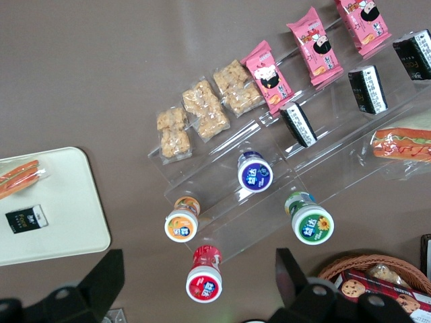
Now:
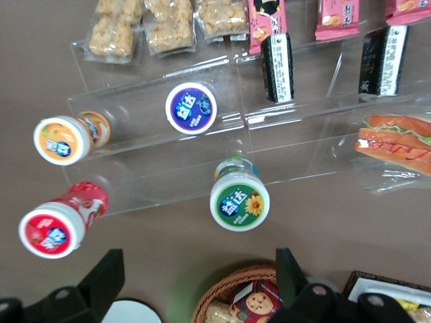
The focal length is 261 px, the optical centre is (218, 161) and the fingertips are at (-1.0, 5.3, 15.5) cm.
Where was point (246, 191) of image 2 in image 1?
[315, 218]
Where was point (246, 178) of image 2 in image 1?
[311, 209]
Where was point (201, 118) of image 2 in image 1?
[264, 179]
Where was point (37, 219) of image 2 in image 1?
[194, 280]
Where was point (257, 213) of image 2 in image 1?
[327, 228]
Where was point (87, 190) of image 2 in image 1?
[207, 251]
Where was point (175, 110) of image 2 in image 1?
[246, 181]
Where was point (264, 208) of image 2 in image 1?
[331, 223]
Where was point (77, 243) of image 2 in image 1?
[221, 287]
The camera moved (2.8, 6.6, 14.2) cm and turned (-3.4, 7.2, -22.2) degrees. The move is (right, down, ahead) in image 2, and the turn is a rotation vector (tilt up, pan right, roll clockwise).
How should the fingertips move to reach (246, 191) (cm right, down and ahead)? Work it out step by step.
Match in image 1: (315, 218)
Lens distortion: small
With the camera's turn undone = (315, 218) rotated by (3.4, -7.2, 22.2) degrees = (255, 225)
Disparity in y = 225 - 191 = 34 px
Pixels from centre = 225 - 161 = 64 px
Depth = (focal length * move down - pixels from centre * move ahead) / disparity = (261 * 6.6 - 64 * 14.2) / 34 = (1722.6 - 908.8) / 34 = 813.8 / 34 = 23.9 cm
Right of the camera = (x - centre x) * depth / focal length = (246 - 218) * 23.9 / 261 = 2.6 cm
Down from the camera = (y - centre y) * depth / focal length = (191 - 161) * 23.9 / 261 = 2.7 cm
Offset = (right, down, depth) - fingertips = (2.6, 2.7, 23.9) - (-1.0, 5.3, 15.5) = (3.6, -2.6, 8.4) cm
If I closed now, would that point be between the fingertips? no
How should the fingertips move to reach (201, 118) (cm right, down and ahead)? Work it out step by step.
Match in image 1: (264, 179)
Lens distortion: small
With the camera's turn undone = (264, 179) rotated by (3.4, -7.2, 22.2) degrees = (224, 173)
Disparity in y = 173 - 118 = 55 px
Pixels from centre = 173 - 161 = 12 px
Depth = (focal length * move down - pixels from centre * move ahead) / disparity = (261 * 6.6 - 12 * 14.2) / 55 = (1722.6 - 170.4) / 55 = 1552.2 / 55 = 28.2 cm
Right of the camera = (x - centre x) * depth / focal length = (201 - 218) * 28.2 / 261 = -1.8 cm
Down from the camera = (y - centre y) * depth / focal length = (118 - 161) * 28.2 / 261 = -4.6 cm
Offset = (right, down, depth) - fingertips = (-1.8, -4.6, 28.2) - (-1.0, 5.3, 15.5) = (-0.8, -9.9, 12.7) cm
If I closed now, would that point be between the fingertips? no
